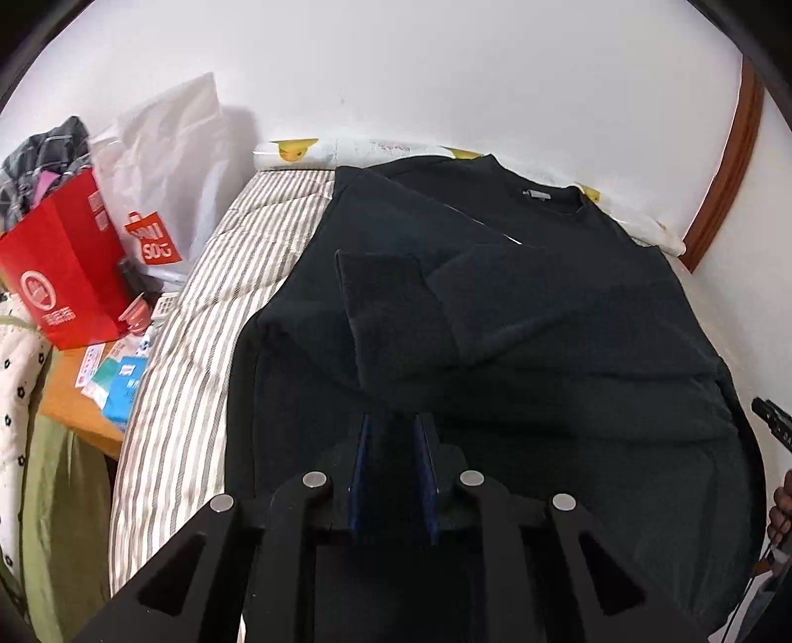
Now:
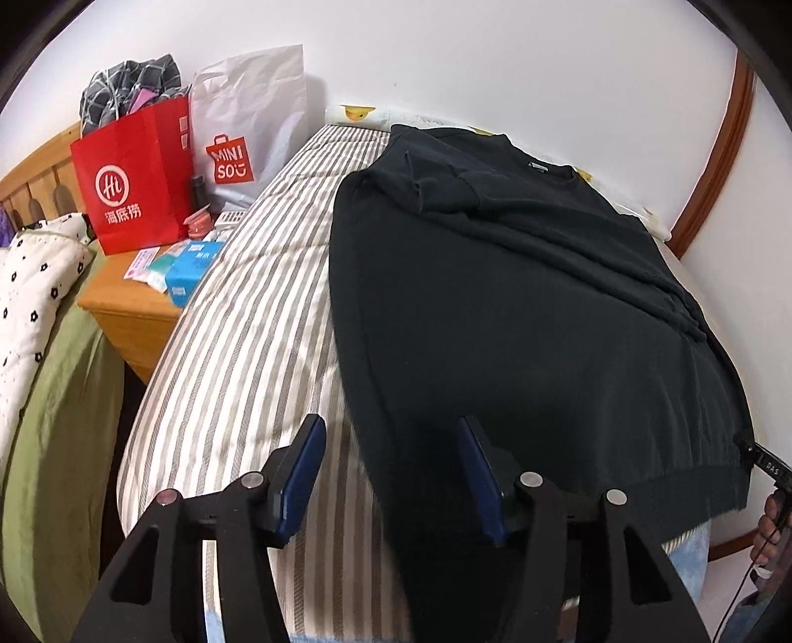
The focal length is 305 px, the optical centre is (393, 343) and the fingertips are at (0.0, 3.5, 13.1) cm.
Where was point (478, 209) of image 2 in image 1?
[458, 366]
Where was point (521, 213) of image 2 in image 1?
[526, 347]
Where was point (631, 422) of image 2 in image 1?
out of view
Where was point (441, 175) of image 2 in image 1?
[398, 289]
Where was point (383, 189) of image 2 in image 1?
[302, 347]
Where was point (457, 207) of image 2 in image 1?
[422, 369]
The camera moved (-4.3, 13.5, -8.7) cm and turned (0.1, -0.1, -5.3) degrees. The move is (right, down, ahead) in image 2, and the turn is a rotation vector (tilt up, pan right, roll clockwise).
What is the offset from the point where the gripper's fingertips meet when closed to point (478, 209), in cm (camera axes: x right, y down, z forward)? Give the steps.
In image 1: (458, 366)
Lens distortion: too large to triangulate
Depth ≈ 24.6 cm
Right of the camera ≈ 7.6 cm
Down from the camera ≈ -11.9 cm
From the fingertips = (right, down, depth) - fingertips = (7.6, -11.9, 24.6) - (0.0, 3.5, 13.1) = (7.6, -15.4, 11.5) cm
Would the fingertips close on that exact spot? no
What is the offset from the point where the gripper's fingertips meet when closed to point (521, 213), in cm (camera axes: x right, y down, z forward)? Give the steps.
In image 1: (526, 347)
Lens distortion: too large to triangulate
Depth ≈ 25.6 cm
Right of the camera ≈ 12.3 cm
Down from the camera ≈ -12.4 cm
From the fingertips = (right, down, depth) - fingertips = (12.3, -12.4, 25.6) - (0.0, 3.5, 13.1) = (12.3, -15.9, 12.5) cm
Would the fingertips close on that exact spot? no
